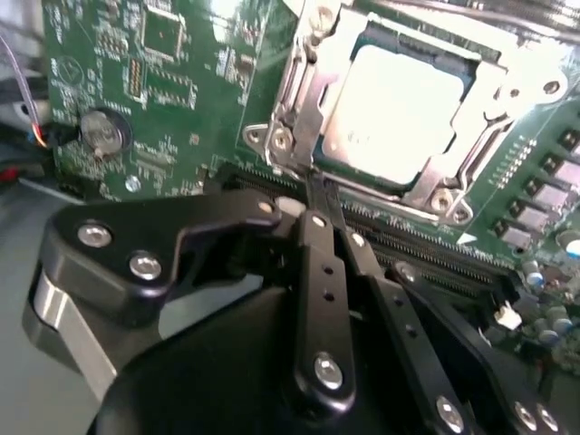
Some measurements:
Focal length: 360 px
Tell which is farther away: the spot at (x=383, y=257) or the small flat square cpu at (x=403, y=103).
The spot at (x=383, y=257)
Find the distance between the thin silvery cpu cover at (x=494, y=96) and the camera.
4.8 inches
Tell me the distance from the viewpoint to the spot at (x=364, y=256).
4.7 inches
Which sits in front relative to the camera, the spot at (x=276, y=407) or the spot at (x=303, y=214)?
The spot at (x=276, y=407)
